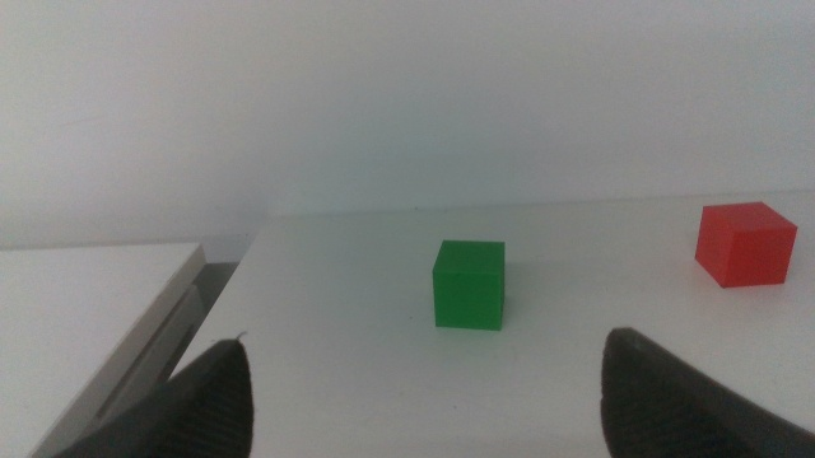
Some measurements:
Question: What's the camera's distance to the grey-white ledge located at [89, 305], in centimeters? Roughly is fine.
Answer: Around 51 centimeters.

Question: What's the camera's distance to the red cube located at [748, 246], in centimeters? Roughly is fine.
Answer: Around 46 centimeters.

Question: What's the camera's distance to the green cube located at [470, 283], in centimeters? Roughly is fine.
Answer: Around 43 centimeters.

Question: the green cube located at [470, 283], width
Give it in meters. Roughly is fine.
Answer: Around 0.05 meters across.

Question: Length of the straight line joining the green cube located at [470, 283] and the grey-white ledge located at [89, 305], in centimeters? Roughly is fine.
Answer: Looks like 34 centimeters.

